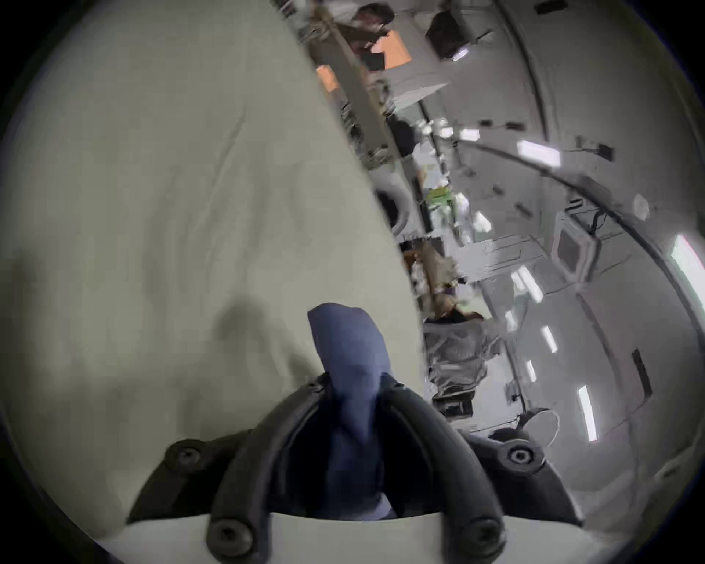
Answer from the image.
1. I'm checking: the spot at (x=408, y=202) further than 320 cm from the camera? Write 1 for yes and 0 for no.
0
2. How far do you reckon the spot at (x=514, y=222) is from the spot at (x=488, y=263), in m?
1.983 m.
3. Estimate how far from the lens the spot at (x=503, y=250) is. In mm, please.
5903 mm.
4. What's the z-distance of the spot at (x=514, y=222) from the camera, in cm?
592.5 cm.
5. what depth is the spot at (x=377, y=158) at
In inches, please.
44.6 in.
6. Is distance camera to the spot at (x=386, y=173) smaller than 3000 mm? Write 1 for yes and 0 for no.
1
